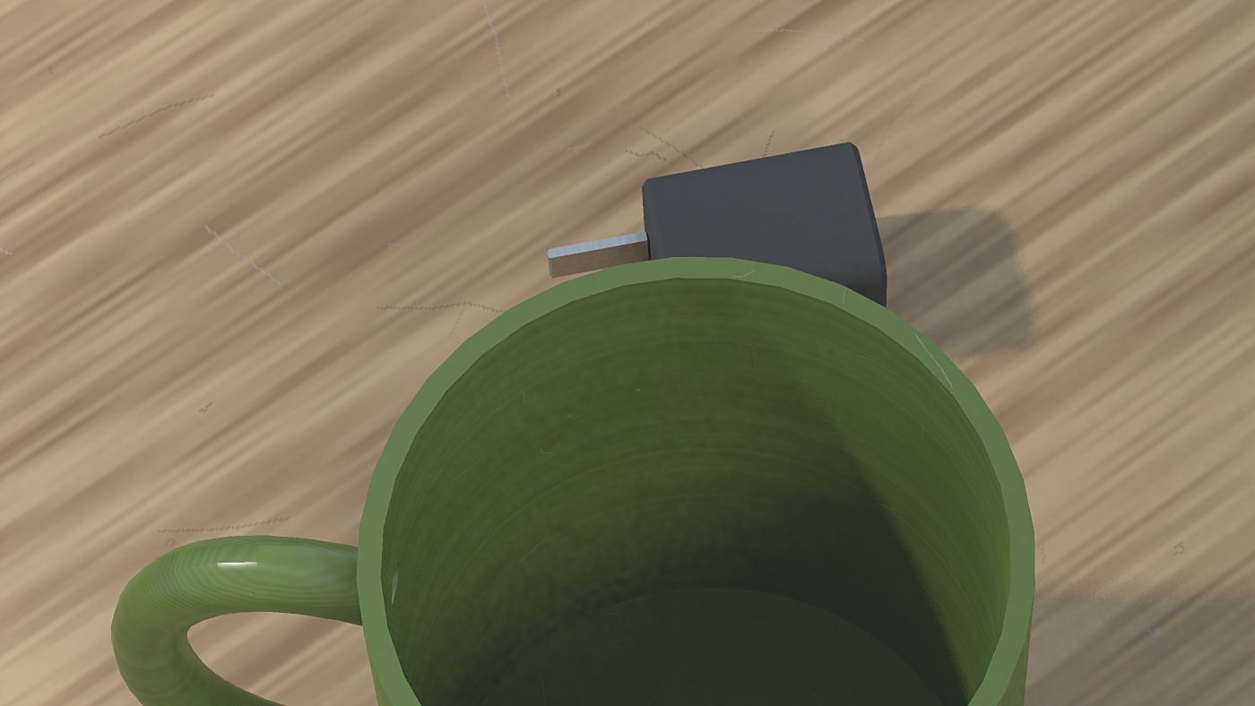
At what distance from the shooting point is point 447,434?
62.1 centimetres

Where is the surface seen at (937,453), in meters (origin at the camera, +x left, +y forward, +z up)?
(-0.040, 0.628, -0.013)

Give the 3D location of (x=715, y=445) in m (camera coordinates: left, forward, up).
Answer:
(-0.012, 0.661, -0.013)

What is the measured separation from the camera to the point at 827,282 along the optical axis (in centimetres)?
61.7

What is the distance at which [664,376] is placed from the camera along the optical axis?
642 millimetres

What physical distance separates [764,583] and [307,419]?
7.4cm

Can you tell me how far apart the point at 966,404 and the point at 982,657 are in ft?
0.19

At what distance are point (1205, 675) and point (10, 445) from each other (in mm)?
179

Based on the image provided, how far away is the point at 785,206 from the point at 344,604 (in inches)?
4.66

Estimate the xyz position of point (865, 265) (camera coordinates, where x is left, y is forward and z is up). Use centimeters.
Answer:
(-3.4, 70.1, 1.3)

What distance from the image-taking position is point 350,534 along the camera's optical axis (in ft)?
2.34

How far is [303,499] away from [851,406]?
0.11m

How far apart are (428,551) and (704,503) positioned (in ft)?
0.18

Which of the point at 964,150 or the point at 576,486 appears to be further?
the point at 964,150

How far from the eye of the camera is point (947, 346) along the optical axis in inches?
28.51

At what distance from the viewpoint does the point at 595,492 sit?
0.67m

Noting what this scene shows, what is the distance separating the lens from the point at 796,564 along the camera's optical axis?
27.20 inches

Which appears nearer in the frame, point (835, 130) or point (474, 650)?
point (474, 650)

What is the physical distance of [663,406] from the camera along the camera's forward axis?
0.65 metres

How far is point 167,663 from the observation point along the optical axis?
640mm
